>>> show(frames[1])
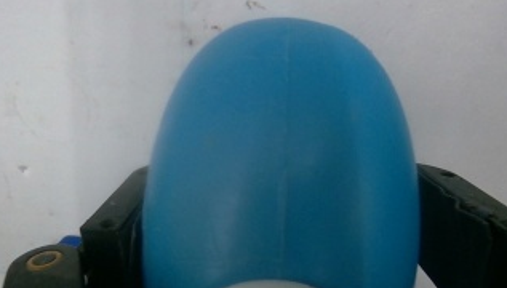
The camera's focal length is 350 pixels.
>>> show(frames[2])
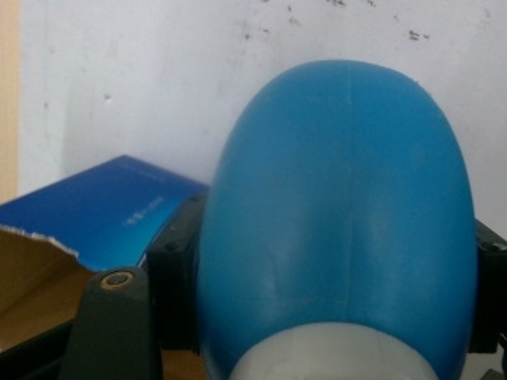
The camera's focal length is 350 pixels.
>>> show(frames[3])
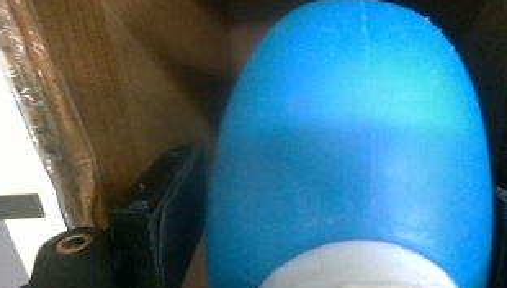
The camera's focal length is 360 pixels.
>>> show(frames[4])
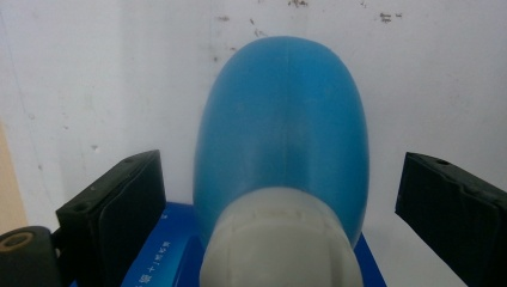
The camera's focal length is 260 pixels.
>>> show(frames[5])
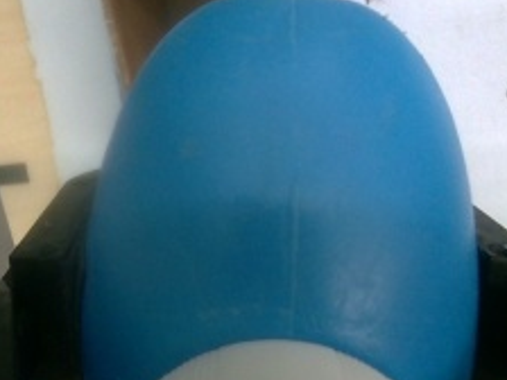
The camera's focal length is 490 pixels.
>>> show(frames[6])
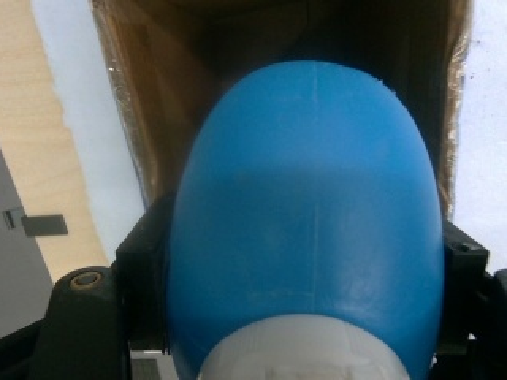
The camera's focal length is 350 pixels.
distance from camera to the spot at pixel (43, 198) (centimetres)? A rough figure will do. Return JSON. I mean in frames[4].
{"value_cm": 28}
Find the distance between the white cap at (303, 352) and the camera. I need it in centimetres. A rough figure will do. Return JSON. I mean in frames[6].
{"value_cm": 5}
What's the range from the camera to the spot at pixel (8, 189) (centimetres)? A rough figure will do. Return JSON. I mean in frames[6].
{"value_cm": 105}
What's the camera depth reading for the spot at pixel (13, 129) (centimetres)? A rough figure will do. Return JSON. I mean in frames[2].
{"value_cm": 39}
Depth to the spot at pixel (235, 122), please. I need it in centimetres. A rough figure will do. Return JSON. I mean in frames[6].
{"value_cm": 8}
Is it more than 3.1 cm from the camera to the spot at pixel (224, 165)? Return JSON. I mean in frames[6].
{"value": true}
